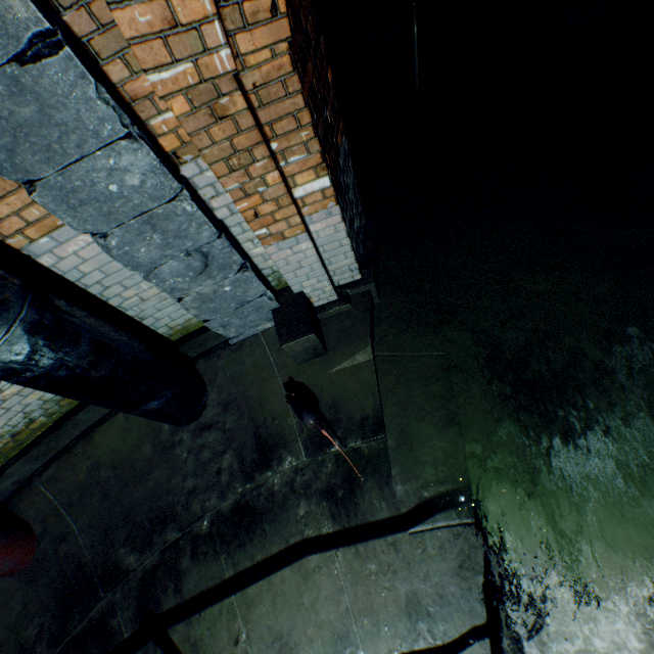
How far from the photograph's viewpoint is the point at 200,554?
3.01m

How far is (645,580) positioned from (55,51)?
4670 millimetres

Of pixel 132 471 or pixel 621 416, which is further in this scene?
pixel 132 471

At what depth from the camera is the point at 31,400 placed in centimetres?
294

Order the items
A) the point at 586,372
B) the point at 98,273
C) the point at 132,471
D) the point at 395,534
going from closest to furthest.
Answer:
the point at 98,273
the point at 395,534
the point at 586,372
the point at 132,471

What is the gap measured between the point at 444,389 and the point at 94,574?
12.2 feet

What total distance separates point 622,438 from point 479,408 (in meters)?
1.09

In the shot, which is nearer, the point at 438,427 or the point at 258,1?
the point at 258,1

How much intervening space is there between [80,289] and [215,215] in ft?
3.83

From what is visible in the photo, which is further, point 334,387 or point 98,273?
point 334,387

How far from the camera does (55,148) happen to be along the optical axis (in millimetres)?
1552

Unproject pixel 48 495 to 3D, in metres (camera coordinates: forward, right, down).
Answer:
(3.31, -2.82, 1.70)

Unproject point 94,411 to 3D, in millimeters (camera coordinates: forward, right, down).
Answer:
(3314, -2356, 855)

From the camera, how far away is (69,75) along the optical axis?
4.47 ft

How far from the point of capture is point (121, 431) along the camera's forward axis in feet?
11.1

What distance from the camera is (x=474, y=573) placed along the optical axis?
249 cm

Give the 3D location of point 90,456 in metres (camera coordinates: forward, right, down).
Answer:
(3.36, -2.43, 1.33)

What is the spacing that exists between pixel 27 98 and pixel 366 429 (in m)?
2.97

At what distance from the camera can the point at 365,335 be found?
3229mm

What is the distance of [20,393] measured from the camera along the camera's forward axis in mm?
2844

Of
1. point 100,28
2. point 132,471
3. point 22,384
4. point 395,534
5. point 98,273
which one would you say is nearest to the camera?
point 100,28

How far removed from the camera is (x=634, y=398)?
2812 mm

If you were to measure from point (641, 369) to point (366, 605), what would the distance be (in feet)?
10.1
